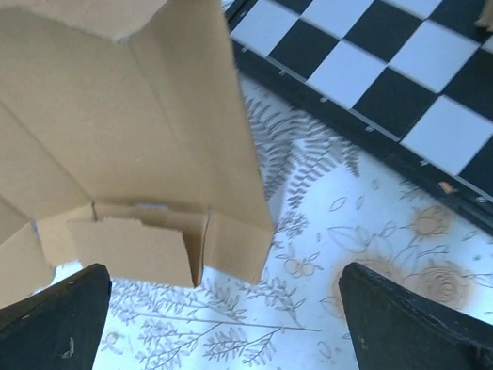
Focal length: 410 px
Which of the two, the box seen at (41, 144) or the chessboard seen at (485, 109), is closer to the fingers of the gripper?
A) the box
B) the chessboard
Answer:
A
